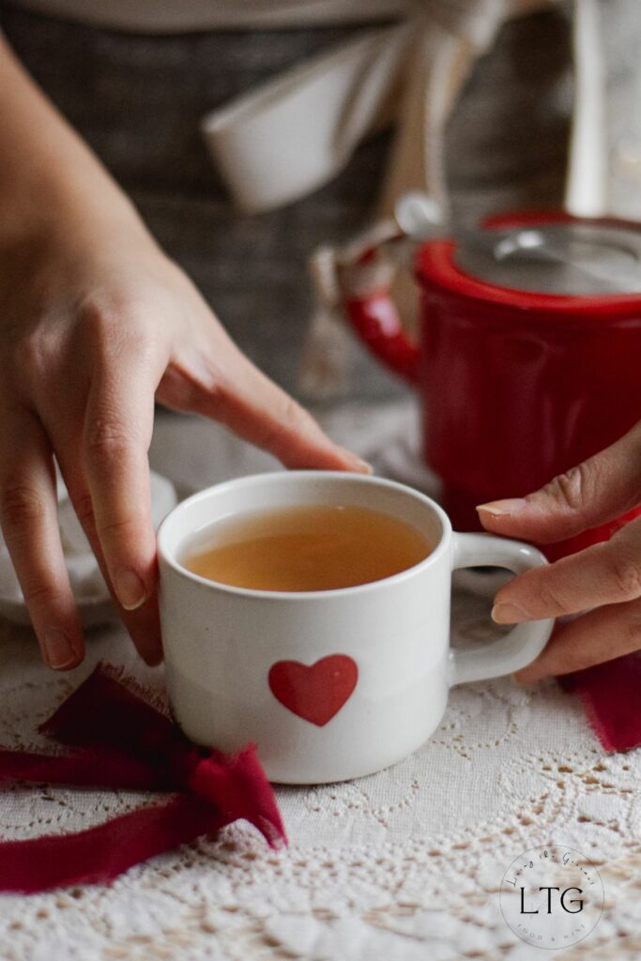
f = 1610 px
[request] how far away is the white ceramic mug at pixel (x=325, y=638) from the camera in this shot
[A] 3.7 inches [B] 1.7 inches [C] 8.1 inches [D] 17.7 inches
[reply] [D] 17.7 inches
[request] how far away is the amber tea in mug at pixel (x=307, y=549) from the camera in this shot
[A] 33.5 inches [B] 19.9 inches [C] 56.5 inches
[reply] [B] 19.9 inches
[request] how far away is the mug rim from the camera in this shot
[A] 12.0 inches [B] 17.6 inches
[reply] [B] 17.6 inches
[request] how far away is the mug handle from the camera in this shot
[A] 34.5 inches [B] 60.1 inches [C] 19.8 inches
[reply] [C] 19.8 inches
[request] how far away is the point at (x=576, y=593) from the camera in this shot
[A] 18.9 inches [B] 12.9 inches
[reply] [A] 18.9 inches
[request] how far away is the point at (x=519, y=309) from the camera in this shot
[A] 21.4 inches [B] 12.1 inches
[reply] [A] 21.4 inches
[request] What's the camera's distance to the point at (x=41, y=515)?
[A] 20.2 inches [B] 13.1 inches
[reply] [A] 20.2 inches
